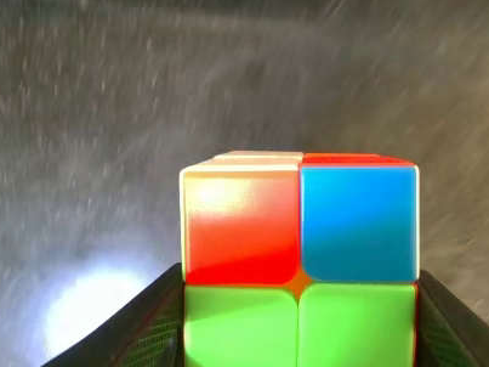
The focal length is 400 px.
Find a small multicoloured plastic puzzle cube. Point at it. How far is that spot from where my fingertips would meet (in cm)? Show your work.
Where the fingertips would meet: pixel (304, 270), depth: about 9.8 cm
Small multicoloured plastic puzzle cube: pixel (300, 220), depth: about 8.5 cm
Forward = object depth - fingertip depth = 8.5 - 9.8 = -1.3 cm
Right of the fingertips: about -0.1 cm
Down from the fingertips: about -1.4 cm
Straight-line distance = sqrt(forward^2 + right^2 + down^2) = sqrt((-1.3)^2 + (-0.1)^2 + (-1.4)^2) = 1.9 cm
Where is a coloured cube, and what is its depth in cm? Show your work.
Pixel: (357, 188)
Opposite edges: (301, 218), (418, 218)
Apparent size = 418 - 301 = 117 px
Real size: about 2.5 cm
Distance from the camera = focal length * real size / apparent size = 400 * 2.5 / 117 = 8.5 cm
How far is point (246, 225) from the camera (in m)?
0.085
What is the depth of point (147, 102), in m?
0.188
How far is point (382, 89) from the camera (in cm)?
19.6
